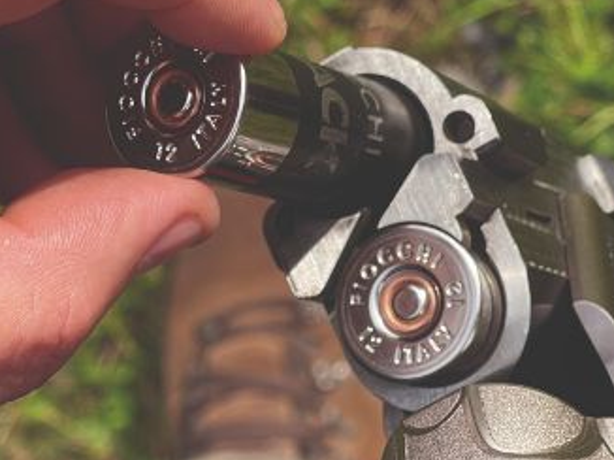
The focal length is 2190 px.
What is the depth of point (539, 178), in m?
0.319
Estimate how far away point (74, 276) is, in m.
0.291
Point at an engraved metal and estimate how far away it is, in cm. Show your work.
Pixel: (428, 300)
Edges: (345, 268), (488, 342)
Size in the image = sqrt((488 - 345)^2 + (342 - 268)^2) = 161 px
Physical size: about 2.2 cm
Depth = focal length * physical size / size in the image = 2190 * 2.2 / 161 = 29.9 cm
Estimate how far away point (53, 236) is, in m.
0.291
